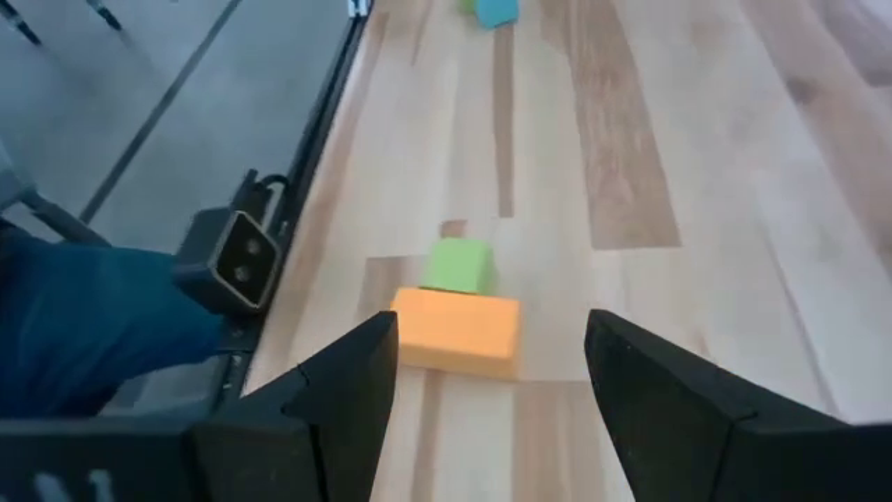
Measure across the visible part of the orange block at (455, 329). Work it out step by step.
Real size ≈ 3.9 cm
Edges: (451, 373), (460, 292)
Size in pixels = √((460 − 451)² + (373 − 292)²) = 81 px
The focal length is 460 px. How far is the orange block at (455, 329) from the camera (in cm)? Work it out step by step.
Distance from the camera = focal length × real size ÷ size in pixels = 460 × 3.9 ÷ 81 = 22.1 cm
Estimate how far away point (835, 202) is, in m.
0.240
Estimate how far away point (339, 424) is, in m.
0.068
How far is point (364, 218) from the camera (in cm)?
29.6
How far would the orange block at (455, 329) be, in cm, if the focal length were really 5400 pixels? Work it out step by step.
Distance from the camera = focal length × real size ÷ size in pixels = 5400 × 3.9 ÷ 81 = 260.0 cm
